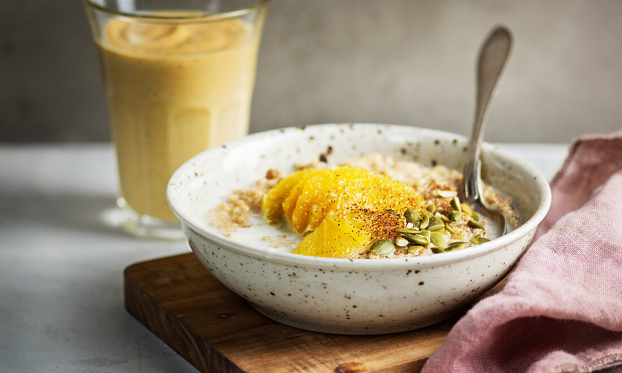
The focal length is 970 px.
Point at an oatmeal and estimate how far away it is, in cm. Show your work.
Pixel: (364, 208)
Opposite edges: (219, 205), (515, 213)
Size in pixels = sqrt((515 - 219)^2 + (213 - 205)^2) = 296 px
True size: about 12.9 cm
Distance from the camera = focal length * true size / size in pixels = 970 * 12.9 / 296 = 42.3 cm
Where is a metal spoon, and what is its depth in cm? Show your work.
Pixel: (484, 95)
Opposite edges: (477, 211), (496, 28)
Size in pixels = sqrt((496 - 477)^2 + (211 - 28)^2) = 184 px
True size: about 9.4 cm
Distance from the camera = focal length * true size / size in pixels = 970 * 9.4 / 184 = 49.6 cm
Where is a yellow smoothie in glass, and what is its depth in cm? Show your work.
Pixel: (174, 98)
Opposite edges: (125, 203), (213, 22)
Size in pixels = sqrt((213 - 125)^2 + (203 - 22)^2) = 201 px
True size: about 11.0 cm
Distance from the camera = focal length * true size / size in pixels = 970 * 11.0 / 201 = 53.1 cm
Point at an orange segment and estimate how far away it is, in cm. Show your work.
Pixel: (341, 209)
Opposite edges: (265, 211), (423, 204)
Size in pixels = sqrt((423 - 265)^2 + (211 - 204)^2) = 158 px
True size: about 6.8 cm
Distance from the camera = focal length * true size / size in pixels = 970 * 6.8 / 158 = 41.7 cm
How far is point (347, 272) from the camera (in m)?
0.364
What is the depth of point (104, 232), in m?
0.555
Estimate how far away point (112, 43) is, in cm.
51.4
